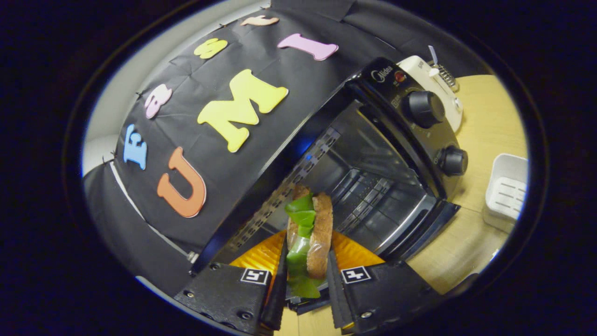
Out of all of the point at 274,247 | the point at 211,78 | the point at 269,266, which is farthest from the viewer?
the point at 211,78

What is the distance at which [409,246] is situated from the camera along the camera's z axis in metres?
0.10

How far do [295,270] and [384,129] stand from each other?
5.48 inches

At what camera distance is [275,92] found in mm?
514

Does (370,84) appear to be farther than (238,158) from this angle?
No

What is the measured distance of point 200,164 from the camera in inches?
21.50

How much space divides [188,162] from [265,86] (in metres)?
0.50

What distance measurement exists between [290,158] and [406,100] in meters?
0.10

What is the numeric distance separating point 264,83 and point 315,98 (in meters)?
0.23

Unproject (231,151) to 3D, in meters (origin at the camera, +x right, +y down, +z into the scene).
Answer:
(-0.272, -0.088, 0.546)

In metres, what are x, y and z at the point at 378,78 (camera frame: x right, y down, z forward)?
(0.055, -0.074, 0.075)

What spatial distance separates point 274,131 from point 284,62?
0.38 meters

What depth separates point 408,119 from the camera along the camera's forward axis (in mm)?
82

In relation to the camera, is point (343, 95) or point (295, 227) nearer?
point (343, 95)

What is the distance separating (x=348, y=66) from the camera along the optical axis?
0.49 metres

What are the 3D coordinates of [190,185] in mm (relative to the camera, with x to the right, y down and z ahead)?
(-513, 72, 559)

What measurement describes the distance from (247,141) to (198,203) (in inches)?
16.12

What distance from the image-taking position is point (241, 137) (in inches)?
21.23

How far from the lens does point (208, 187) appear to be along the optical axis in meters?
0.56

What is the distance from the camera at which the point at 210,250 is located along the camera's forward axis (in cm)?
10.8

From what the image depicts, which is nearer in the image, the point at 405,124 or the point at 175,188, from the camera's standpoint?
the point at 405,124

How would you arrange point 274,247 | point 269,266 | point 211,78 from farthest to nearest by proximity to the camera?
point 211,78 → point 274,247 → point 269,266

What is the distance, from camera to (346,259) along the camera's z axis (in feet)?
0.26
